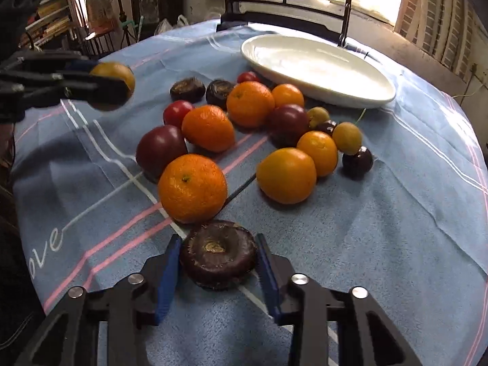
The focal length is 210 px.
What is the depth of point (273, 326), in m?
0.091
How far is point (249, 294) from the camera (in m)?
0.104
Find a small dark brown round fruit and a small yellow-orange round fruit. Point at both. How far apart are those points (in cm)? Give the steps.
Small dark brown round fruit: at (218, 253), depth ≈ 10.6 cm
Small yellow-orange round fruit: at (287, 174), depth ≈ 12.3 cm
Offset in the image plane ≈ 6.0 cm
Depth offset = 12.3 - 10.6 = 1.7 cm
Straight-line distance = √(offset in the image plane² + depth offset²) = √(6.0² + 1.7²) = 6.2 cm
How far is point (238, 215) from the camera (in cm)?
13.8
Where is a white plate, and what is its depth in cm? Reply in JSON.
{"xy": [325, 71], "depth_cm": 27.7}
